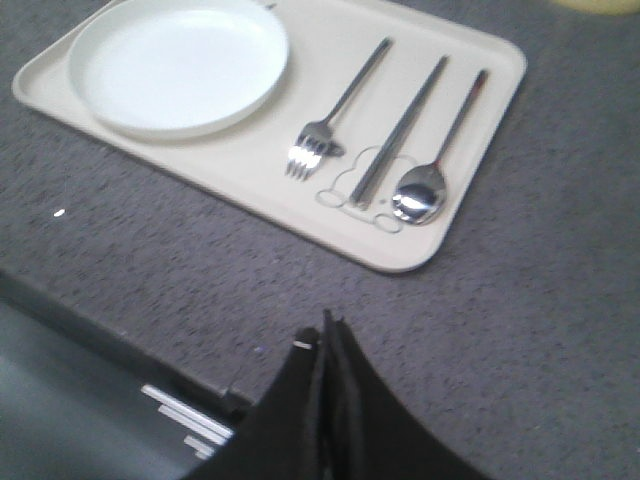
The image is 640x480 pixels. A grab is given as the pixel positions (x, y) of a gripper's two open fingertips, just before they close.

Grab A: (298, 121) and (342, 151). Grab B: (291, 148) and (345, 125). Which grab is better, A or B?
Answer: A

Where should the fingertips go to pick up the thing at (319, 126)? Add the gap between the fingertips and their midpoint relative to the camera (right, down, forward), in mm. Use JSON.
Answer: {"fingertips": [[294, 112], [359, 138]], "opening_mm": 60, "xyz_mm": [8, -84, 403]}

